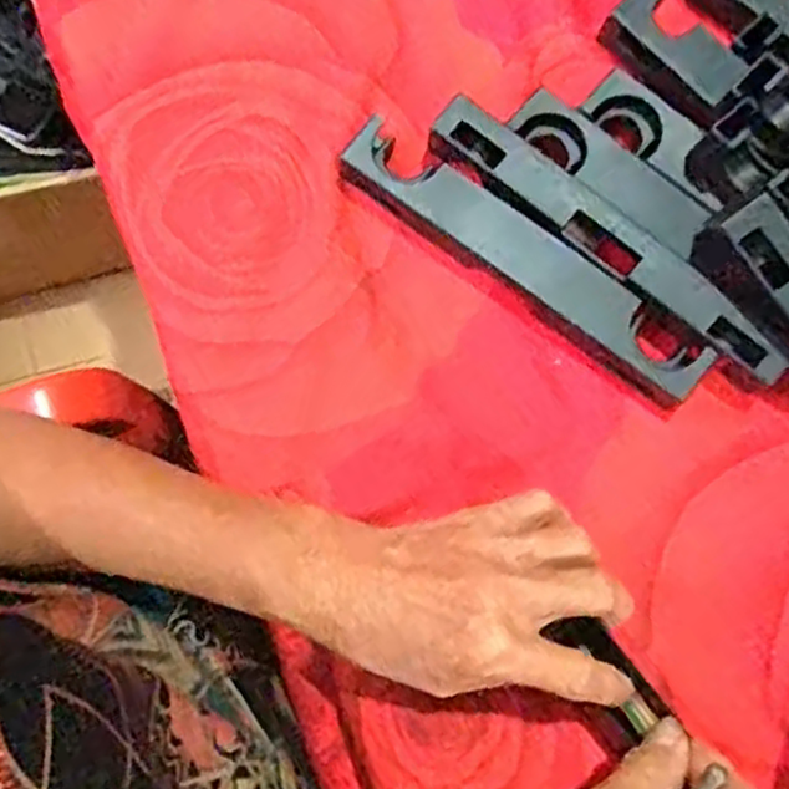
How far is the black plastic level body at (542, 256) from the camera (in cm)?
41.6
